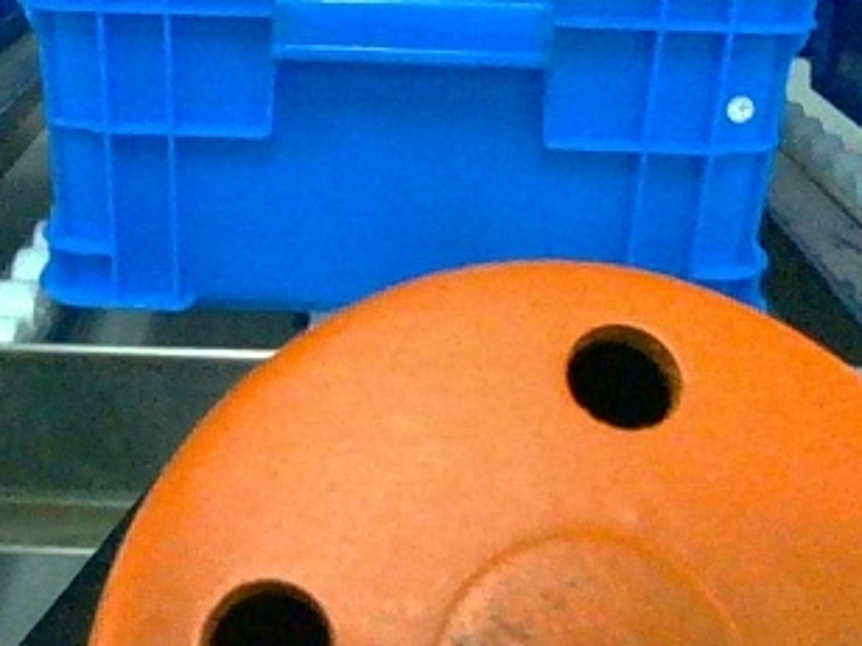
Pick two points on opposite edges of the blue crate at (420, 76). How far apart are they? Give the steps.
Real size ≈ 29.2 cm
Opposite edges: (43, 76), (785, 76)
Apparent size = 785 - 43 = 742 px
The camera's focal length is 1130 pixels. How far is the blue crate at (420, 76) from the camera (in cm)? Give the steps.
Distance = focal length * real size / apparent size = 1130 * 29.2 / 742 = 44.5 cm
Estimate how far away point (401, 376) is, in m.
0.081
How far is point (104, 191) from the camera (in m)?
0.465
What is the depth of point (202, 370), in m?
0.426
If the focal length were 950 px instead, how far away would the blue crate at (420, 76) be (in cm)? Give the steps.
Distance = focal length * real size / apparent size = 950 * 29.2 / 742 = 37.4 cm
